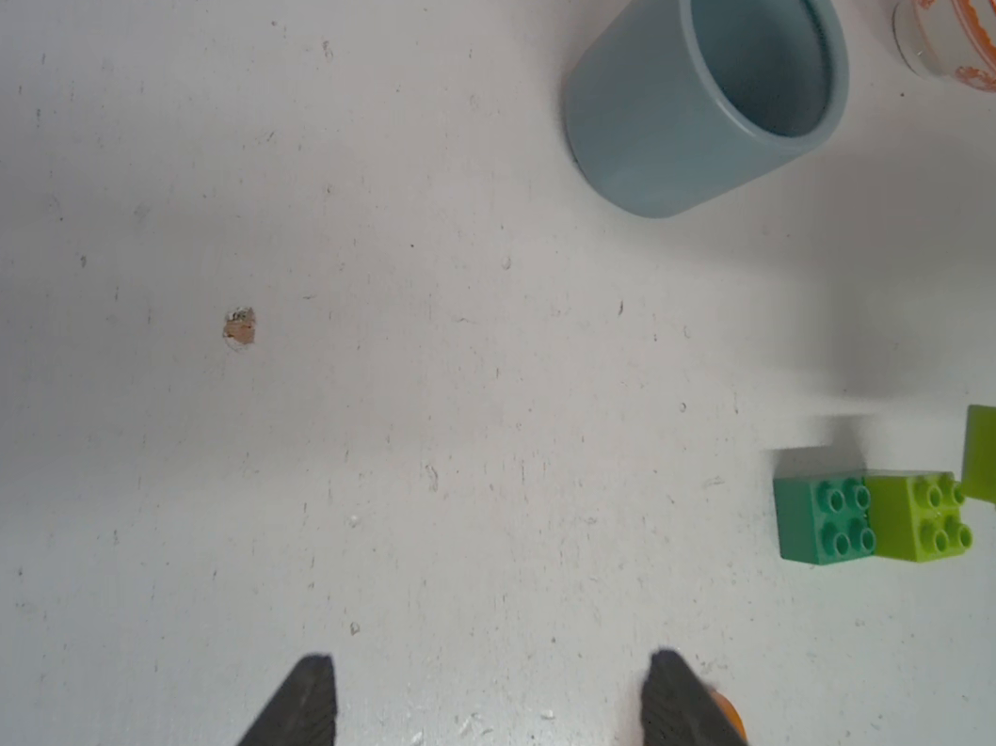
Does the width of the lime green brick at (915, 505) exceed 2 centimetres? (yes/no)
Yes.

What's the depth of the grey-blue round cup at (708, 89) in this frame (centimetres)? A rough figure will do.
Around 20 centimetres.

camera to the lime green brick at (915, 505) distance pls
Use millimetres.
Around 259 millimetres.

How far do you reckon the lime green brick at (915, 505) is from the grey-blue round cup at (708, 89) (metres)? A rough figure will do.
Around 0.19 metres.

